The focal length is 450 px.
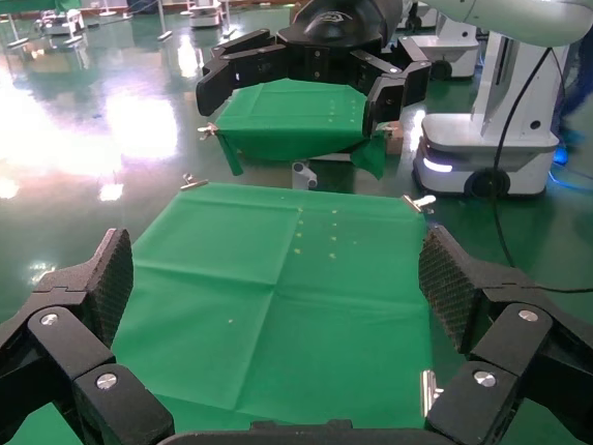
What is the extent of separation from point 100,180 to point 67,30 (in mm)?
4492

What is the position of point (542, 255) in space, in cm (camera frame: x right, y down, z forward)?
(98.2, 13.1, 192.3)

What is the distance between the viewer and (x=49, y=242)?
2.03m

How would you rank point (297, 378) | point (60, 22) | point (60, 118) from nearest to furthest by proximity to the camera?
point (297, 378) < point (60, 118) < point (60, 22)

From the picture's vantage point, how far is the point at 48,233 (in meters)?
2.09

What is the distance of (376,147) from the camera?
1.58 m

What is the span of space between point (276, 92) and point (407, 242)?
3.401ft

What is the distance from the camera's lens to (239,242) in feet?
3.13

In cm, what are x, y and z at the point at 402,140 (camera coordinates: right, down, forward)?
(62.3, -49.4, 278.2)

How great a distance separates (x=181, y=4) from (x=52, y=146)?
488.7 centimetres

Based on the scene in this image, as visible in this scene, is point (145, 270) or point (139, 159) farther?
point (139, 159)

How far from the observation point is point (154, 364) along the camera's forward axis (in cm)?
68.5

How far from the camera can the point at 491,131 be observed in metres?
2.13

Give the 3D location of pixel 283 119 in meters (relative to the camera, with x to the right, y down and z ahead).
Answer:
(-0.050, -0.353, 1.545)

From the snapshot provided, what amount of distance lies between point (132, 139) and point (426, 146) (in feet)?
6.32

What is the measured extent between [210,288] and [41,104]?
11.607ft

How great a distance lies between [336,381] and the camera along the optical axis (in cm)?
66.6

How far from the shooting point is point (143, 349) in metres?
0.71

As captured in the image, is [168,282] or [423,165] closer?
[168,282]

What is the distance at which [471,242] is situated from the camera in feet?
6.51

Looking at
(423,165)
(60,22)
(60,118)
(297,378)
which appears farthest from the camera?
(60,22)

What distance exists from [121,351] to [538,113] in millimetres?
1946

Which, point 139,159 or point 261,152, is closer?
point 261,152
